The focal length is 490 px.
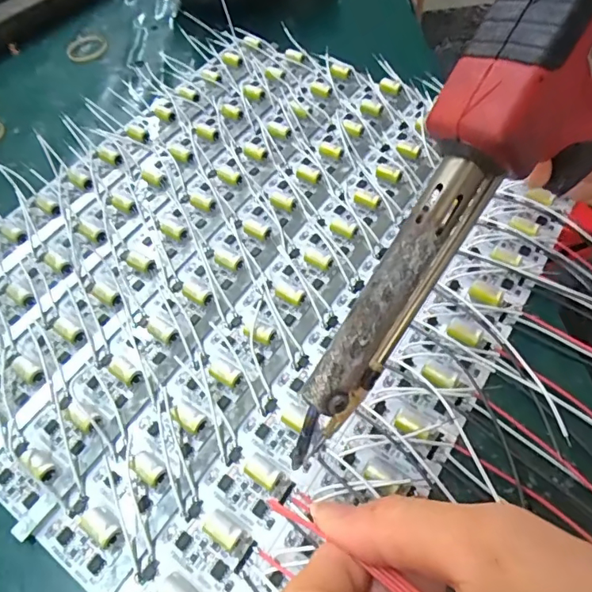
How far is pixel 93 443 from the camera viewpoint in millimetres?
185

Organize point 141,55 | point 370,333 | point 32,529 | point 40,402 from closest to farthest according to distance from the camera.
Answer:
point 370,333 → point 32,529 → point 40,402 → point 141,55

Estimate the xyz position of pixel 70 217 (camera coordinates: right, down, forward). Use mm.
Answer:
(-120, -42, 255)

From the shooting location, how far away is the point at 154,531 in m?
0.17

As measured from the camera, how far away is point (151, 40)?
377mm

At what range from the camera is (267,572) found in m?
0.16

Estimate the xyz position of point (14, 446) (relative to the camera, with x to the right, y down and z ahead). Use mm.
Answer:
(-110, 59, 188)

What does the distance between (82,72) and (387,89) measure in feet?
0.74

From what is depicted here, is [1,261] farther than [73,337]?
Yes

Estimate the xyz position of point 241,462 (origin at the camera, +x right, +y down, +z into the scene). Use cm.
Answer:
(-2.0, 6.1, 18.1)

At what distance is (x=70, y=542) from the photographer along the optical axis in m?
0.17

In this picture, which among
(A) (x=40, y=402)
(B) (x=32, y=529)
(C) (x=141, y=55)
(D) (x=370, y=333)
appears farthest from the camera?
(C) (x=141, y=55)

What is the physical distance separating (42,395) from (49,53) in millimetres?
291

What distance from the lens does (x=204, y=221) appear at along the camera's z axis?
0.811 feet

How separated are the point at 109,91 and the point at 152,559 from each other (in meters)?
0.29

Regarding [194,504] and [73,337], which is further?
[73,337]

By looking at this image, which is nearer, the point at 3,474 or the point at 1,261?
the point at 3,474

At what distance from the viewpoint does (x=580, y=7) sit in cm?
12.1

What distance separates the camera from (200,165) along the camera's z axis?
27.3 cm

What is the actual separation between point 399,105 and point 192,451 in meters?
0.23

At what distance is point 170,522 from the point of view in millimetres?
170

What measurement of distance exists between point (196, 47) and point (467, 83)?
0.893ft
